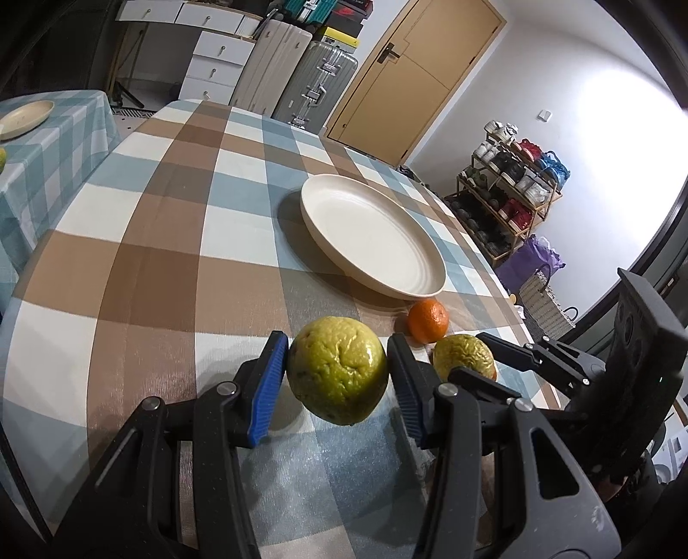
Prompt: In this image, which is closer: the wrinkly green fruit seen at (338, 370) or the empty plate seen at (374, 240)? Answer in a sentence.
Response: Weighing the wrinkly green fruit seen at (338, 370) against the empty plate seen at (374, 240) for camera distance, the nearer is the wrinkly green fruit.

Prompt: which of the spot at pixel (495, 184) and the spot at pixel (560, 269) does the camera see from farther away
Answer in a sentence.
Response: From the camera's viewpoint, the farther of the spot at pixel (495, 184) and the spot at pixel (560, 269) is the spot at pixel (495, 184).

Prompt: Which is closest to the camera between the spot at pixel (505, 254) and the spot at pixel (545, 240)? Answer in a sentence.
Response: The spot at pixel (505, 254) and the spot at pixel (545, 240) differ in depth, and the closer of them is the spot at pixel (545, 240).

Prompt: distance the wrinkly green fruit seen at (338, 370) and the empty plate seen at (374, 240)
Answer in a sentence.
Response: The direct distance between the wrinkly green fruit seen at (338, 370) and the empty plate seen at (374, 240) works out to 23.0 cm.

